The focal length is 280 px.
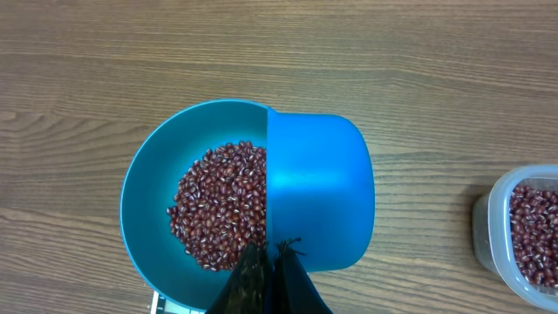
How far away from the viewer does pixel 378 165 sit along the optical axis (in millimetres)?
321

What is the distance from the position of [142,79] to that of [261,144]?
0.662ft

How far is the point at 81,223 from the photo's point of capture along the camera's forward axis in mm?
327

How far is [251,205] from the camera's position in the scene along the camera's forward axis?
0.852ft

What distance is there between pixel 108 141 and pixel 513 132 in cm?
48.1

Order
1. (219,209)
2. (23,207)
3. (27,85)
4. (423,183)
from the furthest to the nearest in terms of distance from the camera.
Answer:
(27,85) > (23,207) > (423,183) > (219,209)

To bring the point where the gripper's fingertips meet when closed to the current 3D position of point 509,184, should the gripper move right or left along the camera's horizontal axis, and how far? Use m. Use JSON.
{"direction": "right", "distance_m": 0.196}

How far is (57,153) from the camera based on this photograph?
0.35 m

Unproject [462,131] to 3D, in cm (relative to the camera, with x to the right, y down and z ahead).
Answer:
(21.4, -2.8, 32.4)

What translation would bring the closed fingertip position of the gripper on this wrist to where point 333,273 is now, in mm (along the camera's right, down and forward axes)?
(60, 89, 201)

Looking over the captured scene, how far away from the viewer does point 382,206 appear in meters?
0.31

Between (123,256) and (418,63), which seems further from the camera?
(418,63)

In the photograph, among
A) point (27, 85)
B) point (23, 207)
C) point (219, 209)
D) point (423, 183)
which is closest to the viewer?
point (219, 209)

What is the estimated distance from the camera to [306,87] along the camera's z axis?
1.151ft

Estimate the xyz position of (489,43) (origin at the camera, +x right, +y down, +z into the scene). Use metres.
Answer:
(0.265, -0.140, 0.348)

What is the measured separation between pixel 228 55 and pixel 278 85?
0.261 feet

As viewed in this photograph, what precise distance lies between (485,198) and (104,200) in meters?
0.41

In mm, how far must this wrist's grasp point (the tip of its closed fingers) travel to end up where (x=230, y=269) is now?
179

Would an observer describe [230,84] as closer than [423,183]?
No

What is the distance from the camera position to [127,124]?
355 millimetres

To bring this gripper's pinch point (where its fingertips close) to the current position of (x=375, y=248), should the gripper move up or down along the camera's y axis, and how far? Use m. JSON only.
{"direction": "down", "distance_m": 0.063}

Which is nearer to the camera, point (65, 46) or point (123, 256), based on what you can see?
point (123, 256)

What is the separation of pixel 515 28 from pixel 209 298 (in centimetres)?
46.2

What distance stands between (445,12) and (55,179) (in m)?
0.54

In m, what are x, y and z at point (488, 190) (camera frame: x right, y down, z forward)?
(0.231, 0.038, 0.305)

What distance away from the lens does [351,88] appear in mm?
346

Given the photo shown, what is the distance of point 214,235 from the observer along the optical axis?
0.850 ft
